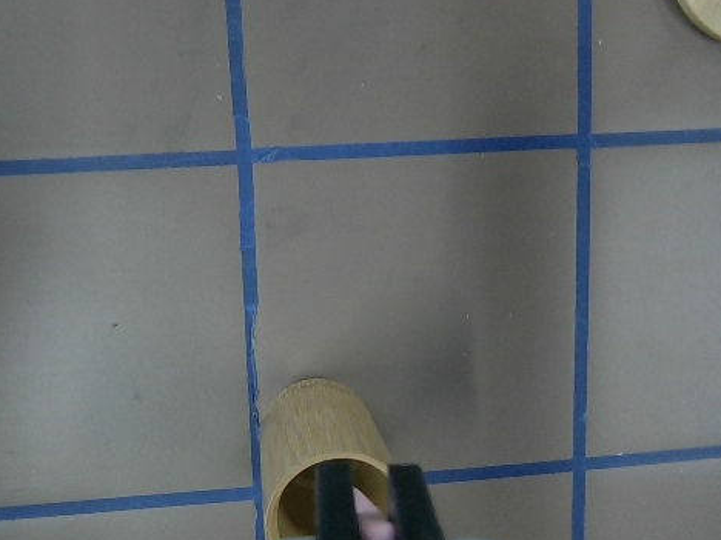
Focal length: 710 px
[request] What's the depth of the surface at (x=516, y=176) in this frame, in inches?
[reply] 19.8 in
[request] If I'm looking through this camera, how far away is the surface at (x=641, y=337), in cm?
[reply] 53.7 cm
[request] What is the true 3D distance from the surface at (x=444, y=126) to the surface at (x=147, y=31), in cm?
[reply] 20.7 cm
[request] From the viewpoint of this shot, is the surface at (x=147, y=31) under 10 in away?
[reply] no
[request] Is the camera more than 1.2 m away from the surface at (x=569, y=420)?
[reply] no
